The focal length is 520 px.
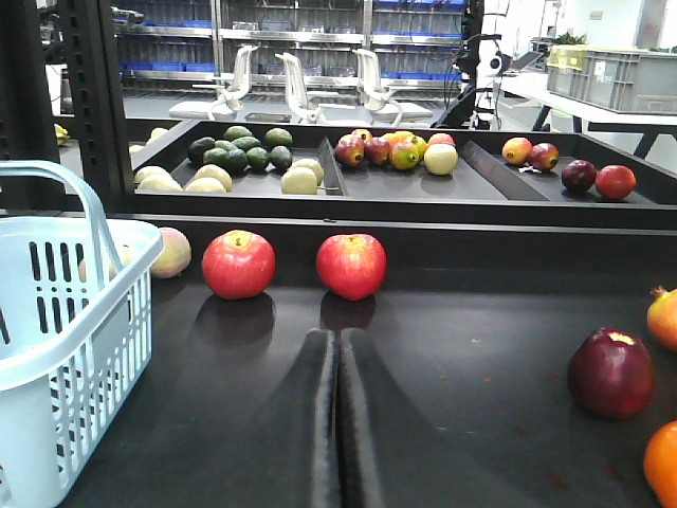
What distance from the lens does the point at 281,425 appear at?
0.077 m

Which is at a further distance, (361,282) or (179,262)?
(179,262)

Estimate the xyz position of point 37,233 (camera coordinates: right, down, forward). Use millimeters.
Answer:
(-317, -7, 561)

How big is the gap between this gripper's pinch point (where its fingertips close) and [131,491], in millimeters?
386

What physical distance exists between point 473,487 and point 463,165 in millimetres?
1446

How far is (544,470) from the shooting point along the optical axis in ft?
1.503

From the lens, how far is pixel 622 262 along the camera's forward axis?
83.1 centimetres

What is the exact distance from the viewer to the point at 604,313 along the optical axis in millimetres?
720

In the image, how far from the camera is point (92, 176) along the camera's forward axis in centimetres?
81.7

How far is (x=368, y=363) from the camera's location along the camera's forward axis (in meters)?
0.100

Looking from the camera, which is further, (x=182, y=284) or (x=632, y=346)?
(x=182, y=284)

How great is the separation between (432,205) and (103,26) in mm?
585

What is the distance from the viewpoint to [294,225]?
810 mm

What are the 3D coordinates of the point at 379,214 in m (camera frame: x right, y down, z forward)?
(0.075, -0.045, 0.921)

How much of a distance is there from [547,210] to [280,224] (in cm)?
46.6

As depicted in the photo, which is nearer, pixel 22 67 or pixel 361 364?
pixel 361 364

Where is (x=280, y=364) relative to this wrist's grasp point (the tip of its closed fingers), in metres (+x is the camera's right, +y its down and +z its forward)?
(-0.063, 0.111, 0.471)

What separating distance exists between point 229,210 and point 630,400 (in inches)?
25.86

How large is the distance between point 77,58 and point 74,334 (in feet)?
1.758

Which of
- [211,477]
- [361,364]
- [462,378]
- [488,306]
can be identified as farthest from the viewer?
[488,306]

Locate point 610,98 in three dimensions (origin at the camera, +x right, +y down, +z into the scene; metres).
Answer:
(1.063, -0.548, 2.047)

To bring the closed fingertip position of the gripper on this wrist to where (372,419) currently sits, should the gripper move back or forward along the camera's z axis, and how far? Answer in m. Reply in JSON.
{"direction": "back", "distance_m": 0.041}

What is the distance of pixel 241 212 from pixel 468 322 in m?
0.436

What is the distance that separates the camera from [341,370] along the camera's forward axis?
0.322 feet

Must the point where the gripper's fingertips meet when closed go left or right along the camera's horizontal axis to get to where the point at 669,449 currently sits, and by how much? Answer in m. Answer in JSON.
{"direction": "right", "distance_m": 0.260}

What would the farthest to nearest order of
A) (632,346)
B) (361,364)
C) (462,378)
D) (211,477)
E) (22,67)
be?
1. (22,67)
2. (462,378)
3. (632,346)
4. (361,364)
5. (211,477)

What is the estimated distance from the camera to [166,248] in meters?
0.750
